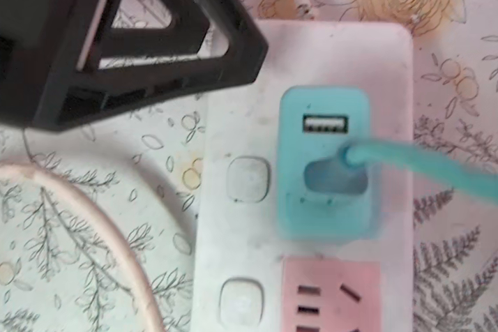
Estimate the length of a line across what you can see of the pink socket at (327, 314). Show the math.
Real size ≈ 3.4 cm
Edges: (282, 313), (381, 317)
Size in pixels = √((381 - 282)² + (317 - 313)²) = 99 px
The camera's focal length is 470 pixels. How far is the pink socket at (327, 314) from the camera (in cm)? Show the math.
Depth = focal length × real size / size in pixels = 470 × 3.4 / 99 = 16.1 cm
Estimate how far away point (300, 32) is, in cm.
18.4
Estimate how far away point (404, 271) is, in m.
0.164
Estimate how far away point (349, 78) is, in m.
0.178
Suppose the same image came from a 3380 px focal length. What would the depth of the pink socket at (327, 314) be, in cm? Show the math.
Depth = focal length × real size / size in pixels = 3380 × 3.4 / 99 = 116.1 cm
